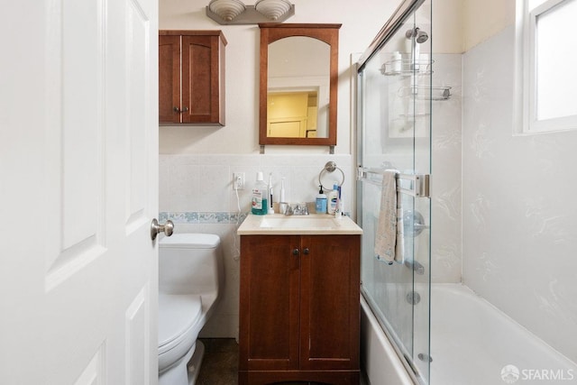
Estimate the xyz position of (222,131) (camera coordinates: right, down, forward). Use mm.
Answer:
(-439, -406, 2057)

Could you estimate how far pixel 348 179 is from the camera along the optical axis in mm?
2043

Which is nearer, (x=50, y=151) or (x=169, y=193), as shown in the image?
(x=50, y=151)

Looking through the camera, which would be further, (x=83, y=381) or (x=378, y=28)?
(x=378, y=28)

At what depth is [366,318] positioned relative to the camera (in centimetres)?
162

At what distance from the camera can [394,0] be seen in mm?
2010

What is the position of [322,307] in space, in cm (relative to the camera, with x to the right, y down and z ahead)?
(17, 58, 156)

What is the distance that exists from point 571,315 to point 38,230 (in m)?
1.76

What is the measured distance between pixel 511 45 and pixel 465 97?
0.37m

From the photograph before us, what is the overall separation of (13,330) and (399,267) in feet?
4.01

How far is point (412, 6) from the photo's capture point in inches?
45.1

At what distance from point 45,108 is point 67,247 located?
0.20 m

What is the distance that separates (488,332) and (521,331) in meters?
0.22

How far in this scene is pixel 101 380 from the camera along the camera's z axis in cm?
57

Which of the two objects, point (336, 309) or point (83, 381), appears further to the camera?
point (336, 309)

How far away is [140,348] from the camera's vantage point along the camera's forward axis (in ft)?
2.60

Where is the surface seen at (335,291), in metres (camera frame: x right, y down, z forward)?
(0.24, 0.50, 1.56)

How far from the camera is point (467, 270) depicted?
6.32 feet

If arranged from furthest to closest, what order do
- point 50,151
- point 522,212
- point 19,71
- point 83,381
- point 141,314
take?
point 522,212 > point 141,314 > point 83,381 > point 50,151 > point 19,71

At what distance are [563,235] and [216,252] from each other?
169 cm

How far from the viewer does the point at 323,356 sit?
157 cm

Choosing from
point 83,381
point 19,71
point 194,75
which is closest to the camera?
point 19,71

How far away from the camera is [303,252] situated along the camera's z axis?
156cm
